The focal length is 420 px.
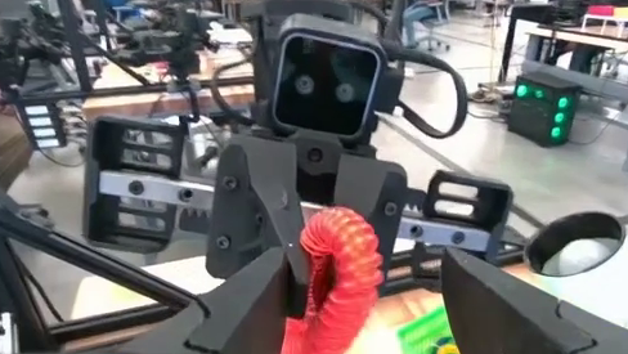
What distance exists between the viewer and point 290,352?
0.116m

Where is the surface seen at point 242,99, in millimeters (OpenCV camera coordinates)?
(-276, -301, 1663)

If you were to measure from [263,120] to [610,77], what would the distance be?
148.02 inches

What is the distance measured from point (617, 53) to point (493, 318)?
3.856m

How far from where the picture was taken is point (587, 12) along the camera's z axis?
3.149 meters

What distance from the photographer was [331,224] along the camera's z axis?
0.342ft

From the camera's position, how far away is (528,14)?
147.51 inches

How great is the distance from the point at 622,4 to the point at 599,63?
0.433 m

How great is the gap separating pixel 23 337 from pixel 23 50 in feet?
5.189

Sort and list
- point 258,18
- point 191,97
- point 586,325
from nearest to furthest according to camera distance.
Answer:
1. point 586,325
2. point 258,18
3. point 191,97

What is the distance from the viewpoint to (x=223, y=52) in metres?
2.065

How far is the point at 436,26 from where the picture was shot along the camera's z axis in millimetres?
5367

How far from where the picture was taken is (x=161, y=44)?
5.917ft

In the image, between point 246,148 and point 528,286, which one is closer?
point 528,286

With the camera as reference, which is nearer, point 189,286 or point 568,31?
point 189,286

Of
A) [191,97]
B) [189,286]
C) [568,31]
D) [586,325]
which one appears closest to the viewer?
[586,325]

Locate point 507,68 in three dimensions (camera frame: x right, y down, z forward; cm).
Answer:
(202.1, -112.5, 430.4)

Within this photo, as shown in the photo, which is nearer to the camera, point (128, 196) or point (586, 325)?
point (586, 325)

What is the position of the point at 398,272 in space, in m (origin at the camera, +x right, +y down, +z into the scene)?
(0.132, 0.148, 0.640)

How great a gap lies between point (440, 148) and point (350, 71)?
3349 millimetres

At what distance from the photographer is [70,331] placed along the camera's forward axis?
55.0 centimetres

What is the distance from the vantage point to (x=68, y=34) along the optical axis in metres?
1.701

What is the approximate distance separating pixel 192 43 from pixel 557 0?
3287 millimetres
